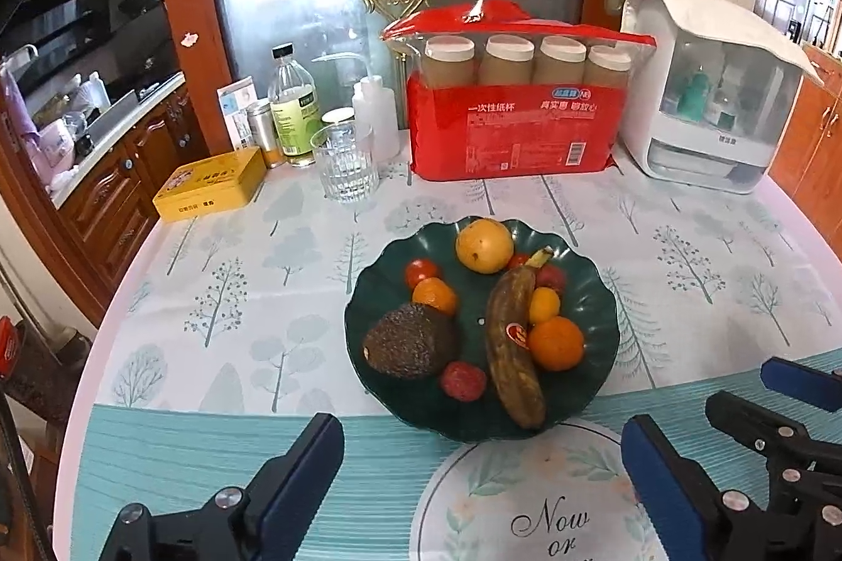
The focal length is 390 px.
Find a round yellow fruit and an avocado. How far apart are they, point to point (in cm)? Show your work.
Round yellow fruit: pixel (484, 246), depth ≈ 35.2 cm
Avocado: pixel (408, 342), depth ≈ 27.6 cm
Difference across the image ≈ 10.0 cm
Depth difference = 35.2 − 27.6 = 7.6 cm
Total distance = √(difference across the image² + depth difference²) = √(10.0² + 7.6²) = 12.6 cm
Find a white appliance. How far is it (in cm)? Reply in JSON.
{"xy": [707, 97], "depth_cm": 40.8}
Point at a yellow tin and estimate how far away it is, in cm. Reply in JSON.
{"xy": [210, 182], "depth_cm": 43.9}
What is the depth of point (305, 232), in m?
0.433
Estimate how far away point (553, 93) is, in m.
0.397
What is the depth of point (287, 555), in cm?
6.9
